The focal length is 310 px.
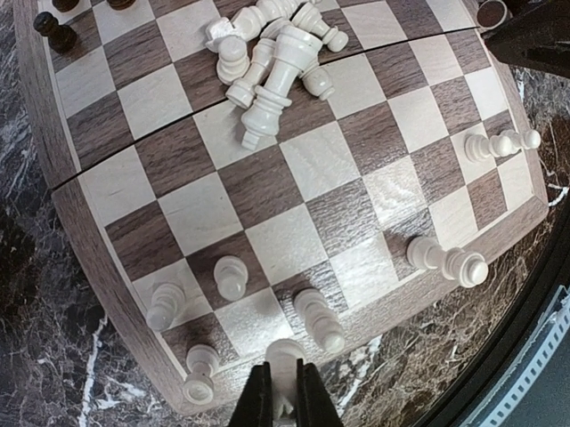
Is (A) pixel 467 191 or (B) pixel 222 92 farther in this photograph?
(A) pixel 467 191

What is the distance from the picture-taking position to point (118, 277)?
5.25 inches

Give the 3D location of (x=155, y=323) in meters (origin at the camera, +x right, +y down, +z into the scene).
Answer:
(-0.049, 0.043, 0.111)

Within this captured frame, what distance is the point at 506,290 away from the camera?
0.631 ft

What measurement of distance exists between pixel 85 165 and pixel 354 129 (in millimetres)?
132

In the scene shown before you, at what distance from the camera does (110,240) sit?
0.431ft

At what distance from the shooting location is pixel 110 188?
12.9 centimetres

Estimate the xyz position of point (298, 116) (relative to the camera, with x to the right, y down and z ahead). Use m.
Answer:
(0.010, -0.046, 0.137)

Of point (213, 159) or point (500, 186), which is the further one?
point (500, 186)

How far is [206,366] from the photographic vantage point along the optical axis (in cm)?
12.8

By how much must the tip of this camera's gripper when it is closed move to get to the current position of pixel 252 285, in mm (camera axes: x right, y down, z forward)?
(-14, -21, 49)

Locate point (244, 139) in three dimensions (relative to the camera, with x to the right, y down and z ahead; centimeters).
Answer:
(-1.4, -3.2, 12.5)

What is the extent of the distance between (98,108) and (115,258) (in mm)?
74

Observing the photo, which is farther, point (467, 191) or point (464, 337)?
point (464, 337)

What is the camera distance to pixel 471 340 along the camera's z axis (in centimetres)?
19.1

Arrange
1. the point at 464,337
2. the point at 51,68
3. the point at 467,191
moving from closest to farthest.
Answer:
the point at 51,68 < the point at 467,191 < the point at 464,337

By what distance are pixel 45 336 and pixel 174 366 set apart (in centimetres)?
10.3

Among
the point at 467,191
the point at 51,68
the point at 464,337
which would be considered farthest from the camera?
the point at 464,337

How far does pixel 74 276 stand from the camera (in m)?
0.154

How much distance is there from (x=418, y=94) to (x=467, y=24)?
0.249 feet

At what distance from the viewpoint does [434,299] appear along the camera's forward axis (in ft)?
0.509

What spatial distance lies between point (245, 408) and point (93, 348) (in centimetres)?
14.9

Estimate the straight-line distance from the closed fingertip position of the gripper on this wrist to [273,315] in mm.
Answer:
52

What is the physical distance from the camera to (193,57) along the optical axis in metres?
0.129

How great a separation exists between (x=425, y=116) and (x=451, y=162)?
3.0 centimetres

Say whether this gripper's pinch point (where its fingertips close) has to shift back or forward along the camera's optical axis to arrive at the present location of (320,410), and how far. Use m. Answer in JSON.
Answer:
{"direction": "back", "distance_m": 0.029}

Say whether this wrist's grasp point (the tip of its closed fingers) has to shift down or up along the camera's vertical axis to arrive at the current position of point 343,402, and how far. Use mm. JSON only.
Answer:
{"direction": "down", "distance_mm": 76}
